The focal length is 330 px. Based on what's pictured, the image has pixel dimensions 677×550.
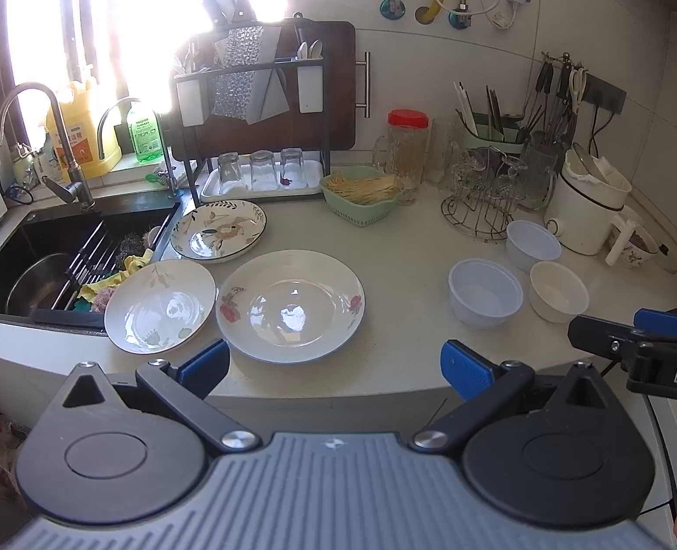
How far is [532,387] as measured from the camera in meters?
0.083

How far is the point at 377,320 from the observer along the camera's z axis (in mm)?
456

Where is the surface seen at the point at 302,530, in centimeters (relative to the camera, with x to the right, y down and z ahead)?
(-0.5, 3.9, 3.8)

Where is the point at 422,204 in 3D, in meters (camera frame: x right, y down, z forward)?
(0.182, -0.153, 0.681)

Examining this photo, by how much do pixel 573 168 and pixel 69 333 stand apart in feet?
3.258

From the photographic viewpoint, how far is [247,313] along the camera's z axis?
1.477 ft

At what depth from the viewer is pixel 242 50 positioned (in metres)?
0.453

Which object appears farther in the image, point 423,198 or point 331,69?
point 423,198

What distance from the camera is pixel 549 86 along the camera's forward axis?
58.5 cm

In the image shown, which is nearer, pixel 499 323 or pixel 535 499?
pixel 535 499

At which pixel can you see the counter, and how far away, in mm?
(402,237), 595 mm

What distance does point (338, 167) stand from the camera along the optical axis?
31.52 inches

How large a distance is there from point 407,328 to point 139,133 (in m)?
0.827

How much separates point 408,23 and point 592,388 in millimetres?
764

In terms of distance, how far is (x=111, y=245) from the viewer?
0.697 meters

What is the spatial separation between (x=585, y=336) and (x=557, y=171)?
2.148 ft

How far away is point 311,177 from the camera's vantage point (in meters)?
0.714

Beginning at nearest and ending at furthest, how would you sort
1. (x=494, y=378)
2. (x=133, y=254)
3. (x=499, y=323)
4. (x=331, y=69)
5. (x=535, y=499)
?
(x=535, y=499) < (x=494, y=378) < (x=499, y=323) < (x=331, y=69) < (x=133, y=254)
